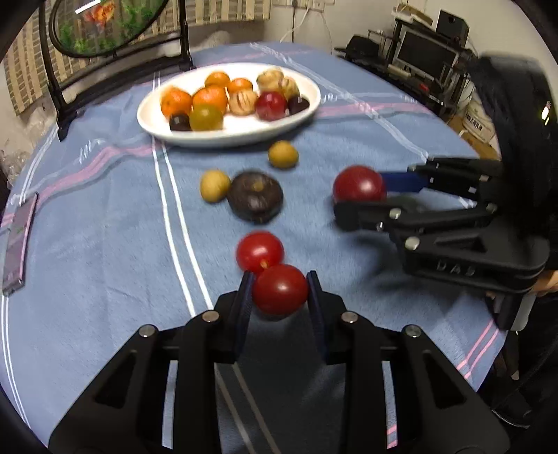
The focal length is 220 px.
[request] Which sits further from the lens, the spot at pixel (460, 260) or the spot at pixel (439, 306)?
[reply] the spot at pixel (439, 306)
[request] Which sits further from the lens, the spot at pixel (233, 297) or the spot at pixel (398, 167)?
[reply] the spot at pixel (398, 167)
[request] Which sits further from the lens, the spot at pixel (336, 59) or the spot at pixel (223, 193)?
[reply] the spot at pixel (336, 59)
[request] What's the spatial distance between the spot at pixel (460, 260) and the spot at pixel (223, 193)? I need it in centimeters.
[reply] approximately 16.6 centimetres
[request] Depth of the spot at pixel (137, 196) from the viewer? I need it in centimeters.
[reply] approximately 17.4 centimetres
